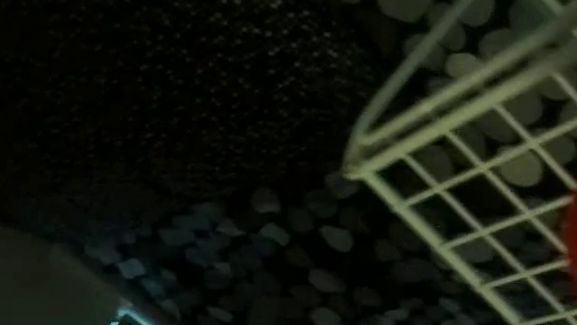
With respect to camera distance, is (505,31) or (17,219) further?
(17,219)

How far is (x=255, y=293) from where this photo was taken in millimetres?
1060

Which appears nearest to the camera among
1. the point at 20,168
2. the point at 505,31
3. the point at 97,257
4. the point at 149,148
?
the point at 505,31

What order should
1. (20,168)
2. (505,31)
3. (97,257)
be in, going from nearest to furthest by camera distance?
(505,31) → (20,168) → (97,257)

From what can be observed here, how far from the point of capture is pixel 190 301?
3.801 feet

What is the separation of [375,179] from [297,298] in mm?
703

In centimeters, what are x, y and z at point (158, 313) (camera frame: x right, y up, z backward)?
(-19.7, -23.0, -123.1)

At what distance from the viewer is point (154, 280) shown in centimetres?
116.6

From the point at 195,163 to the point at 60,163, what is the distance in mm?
150

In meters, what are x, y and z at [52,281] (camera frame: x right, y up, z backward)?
(-0.358, -0.182, -1.252)

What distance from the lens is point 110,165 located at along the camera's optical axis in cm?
77.1

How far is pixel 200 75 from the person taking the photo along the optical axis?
0.666 m

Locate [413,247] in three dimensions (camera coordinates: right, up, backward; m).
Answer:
(0.132, -0.090, -0.848)

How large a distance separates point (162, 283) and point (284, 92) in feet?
1.877

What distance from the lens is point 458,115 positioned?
0.924 ft

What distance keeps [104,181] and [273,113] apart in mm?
208

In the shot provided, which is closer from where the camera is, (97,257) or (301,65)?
(301,65)

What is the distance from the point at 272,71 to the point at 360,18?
86mm

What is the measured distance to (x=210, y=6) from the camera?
631 mm

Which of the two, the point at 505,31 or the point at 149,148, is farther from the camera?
the point at 149,148

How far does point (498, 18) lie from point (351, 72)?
0.123m

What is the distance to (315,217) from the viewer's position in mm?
892

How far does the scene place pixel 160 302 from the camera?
1.204 meters
